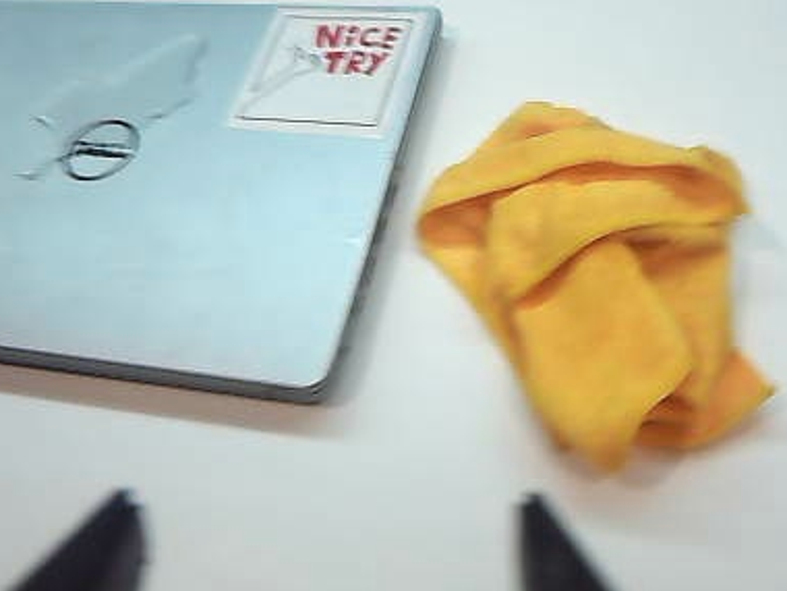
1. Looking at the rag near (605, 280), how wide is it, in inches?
4.7 inches, roughly.
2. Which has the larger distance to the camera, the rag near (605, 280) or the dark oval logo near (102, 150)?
It's the dark oval logo.
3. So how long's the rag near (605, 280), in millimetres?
Estimated 176 millimetres.
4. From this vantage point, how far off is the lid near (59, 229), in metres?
The camera is 0.467 metres from the lid near (59, 229).
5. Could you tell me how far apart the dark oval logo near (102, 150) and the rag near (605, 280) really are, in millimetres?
274 millimetres or so.
